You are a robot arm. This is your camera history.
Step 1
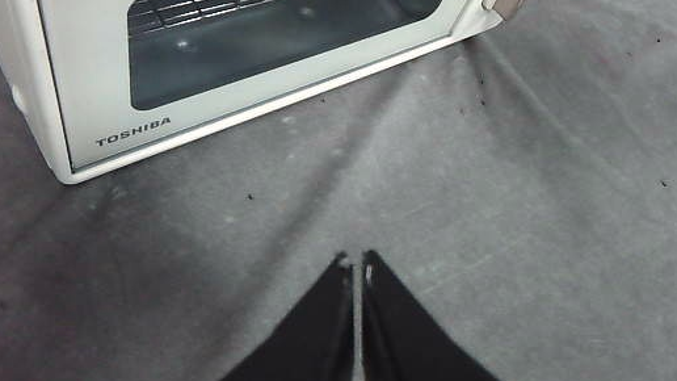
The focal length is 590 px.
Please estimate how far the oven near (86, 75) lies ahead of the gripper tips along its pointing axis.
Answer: Approx. 0.150 m
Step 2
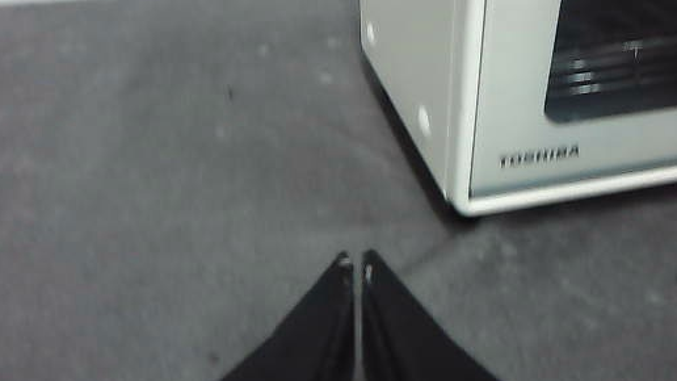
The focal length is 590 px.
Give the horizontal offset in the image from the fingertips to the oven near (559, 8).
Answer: 0.082 m to the right
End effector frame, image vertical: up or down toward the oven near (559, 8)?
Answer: Up
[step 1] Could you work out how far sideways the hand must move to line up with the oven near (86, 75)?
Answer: 0.125 m to the left
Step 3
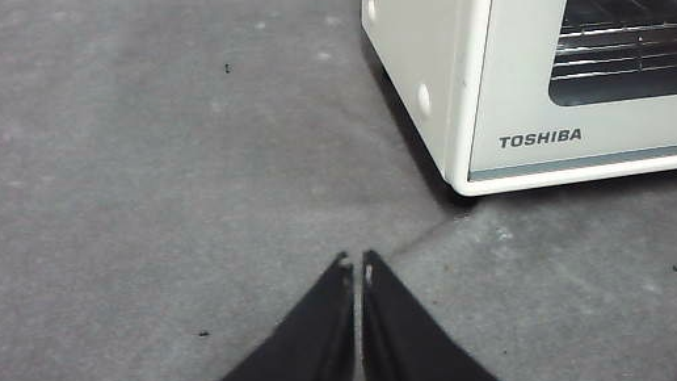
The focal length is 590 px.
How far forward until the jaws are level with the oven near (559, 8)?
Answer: Approx. 0.130 m
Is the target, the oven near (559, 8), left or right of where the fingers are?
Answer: Right
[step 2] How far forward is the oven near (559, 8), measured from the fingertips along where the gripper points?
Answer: Approx. 0.131 m
